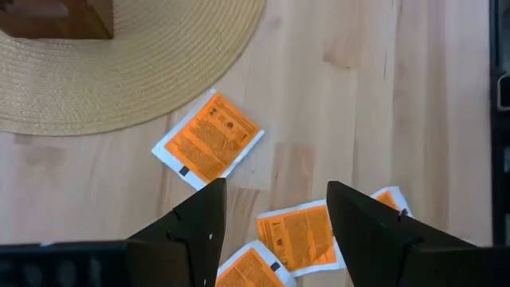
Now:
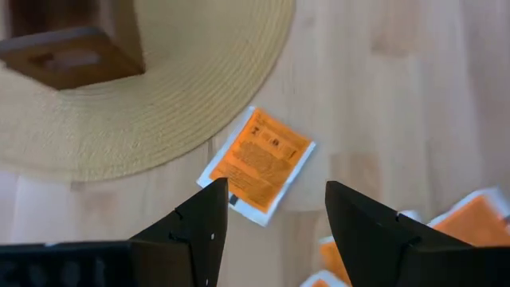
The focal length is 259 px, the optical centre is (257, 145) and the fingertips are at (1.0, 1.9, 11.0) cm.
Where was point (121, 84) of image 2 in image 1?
[86, 46]
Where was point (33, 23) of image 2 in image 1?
out of view
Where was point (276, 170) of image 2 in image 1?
[227, 149]
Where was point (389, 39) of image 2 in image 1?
[338, 53]
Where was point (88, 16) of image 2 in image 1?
out of view
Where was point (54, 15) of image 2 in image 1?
out of view
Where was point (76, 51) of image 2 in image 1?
[43, 0]
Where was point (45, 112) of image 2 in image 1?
out of view
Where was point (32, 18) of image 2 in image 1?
out of view
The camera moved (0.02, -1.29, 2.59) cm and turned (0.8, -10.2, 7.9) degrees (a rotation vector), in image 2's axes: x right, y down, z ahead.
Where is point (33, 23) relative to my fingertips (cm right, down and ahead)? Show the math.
In image 1: out of view, so can't triangulate
Depth by eye ≈ 20.4 cm
Right of the camera ≈ -17.9 cm
Down from the camera ≈ -9.7 cm
Offset = (right, down, depth) - fingertips = (-17.9, -9.7, 20.4) - (1.0, 1.9, 11.0) = (-18.9, -11.6, 9.4) cm
Would the fingertips close on that exact spot? no
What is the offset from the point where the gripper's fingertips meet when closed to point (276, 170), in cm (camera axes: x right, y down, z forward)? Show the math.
In image 1: (227, 149)
Lens distortion: small
With the camera's turn undone = (227, 149) rotated by (-0.8, 10.2, -7.9) degrees = (274, 153)
Disparity in y = 153 - 170 = -17 px
Pixels from centre = 153 - 145 = 8 px
Depth = (focal length * move down - pixels from centre * move ahead) / disparity = (259 * (-1.29) - 8 * 2.59) / (-17) = (-334.11 - 20.72) / (-17) = -354.83 / (-17) = 20.9 cm
Right of the camera = (x - centre x) * depth / focal length = (276 - 257) * 20.9 / 259 = 1.5 cm
Down from the camera = (y - centre y) * depth / focal length = (170 - 145) * 20.9 / 259 = 2.0 cm
Offset = (right, down, depth) - fingertips = (1.5, 2.0, 20.9) - (1.0, 1.9, 11.0) = (0.5, 0.1, 9.9) cm
Would the fingertips close on that exact spot? no
